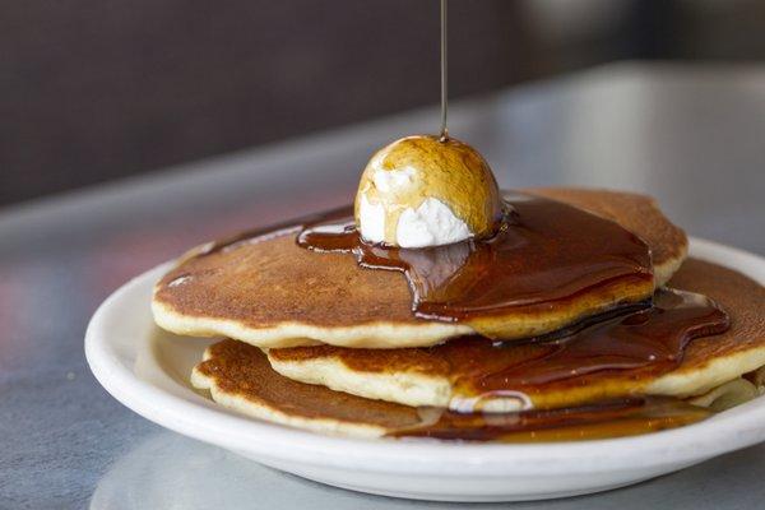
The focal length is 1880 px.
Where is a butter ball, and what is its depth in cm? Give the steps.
Pixel: (426, 194)
Edges: (356, 198), (499, 191)
Span in pixels = √((499 - 356)² + (198 - 191)²) = 143 px
Physical span ≈ 3.8 cm
Depth = focal length × physical span / span in pixels = 1880 × 3.8 / 143 = 50.0 cm
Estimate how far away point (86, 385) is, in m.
0.562
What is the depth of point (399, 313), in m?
0.464
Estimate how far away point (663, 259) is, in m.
0.516
